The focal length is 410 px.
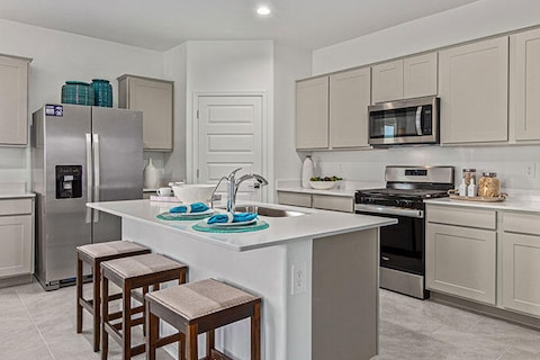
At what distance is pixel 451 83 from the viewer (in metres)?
3.60

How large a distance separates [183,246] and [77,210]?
2.12 metres

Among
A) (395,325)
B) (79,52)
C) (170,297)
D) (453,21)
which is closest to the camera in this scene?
(170,297)

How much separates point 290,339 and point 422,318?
1769mm

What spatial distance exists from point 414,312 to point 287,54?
11.1ft

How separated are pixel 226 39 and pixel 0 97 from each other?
245 centimetres

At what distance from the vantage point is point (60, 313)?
10.9 ft

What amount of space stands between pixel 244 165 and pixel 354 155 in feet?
4.46

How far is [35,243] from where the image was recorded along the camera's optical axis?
13.9 ft

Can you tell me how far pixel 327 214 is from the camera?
242 cm

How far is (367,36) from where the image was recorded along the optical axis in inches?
185

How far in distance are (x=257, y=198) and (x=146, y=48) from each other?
248cm

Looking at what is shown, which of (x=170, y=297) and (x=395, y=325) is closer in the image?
(x=170, y=297)

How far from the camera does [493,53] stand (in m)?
3.29

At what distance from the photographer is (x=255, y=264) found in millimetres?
1935

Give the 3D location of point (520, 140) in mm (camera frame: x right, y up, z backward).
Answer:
(2003, 319, -3157)

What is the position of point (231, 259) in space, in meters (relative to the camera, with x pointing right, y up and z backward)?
(-0.20, -0.40, -2.11)

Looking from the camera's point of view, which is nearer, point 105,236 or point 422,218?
point 422,218

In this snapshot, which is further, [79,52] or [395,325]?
[79,52]

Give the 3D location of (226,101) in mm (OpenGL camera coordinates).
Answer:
(-533, 973, -5054)

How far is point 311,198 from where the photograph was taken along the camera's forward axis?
466 cm

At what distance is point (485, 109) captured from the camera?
3375 mm

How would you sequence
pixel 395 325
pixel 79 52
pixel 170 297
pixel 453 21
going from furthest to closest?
pixel 79 52 → pixel 453 21 → pixel 395 325 → pixel 170 297
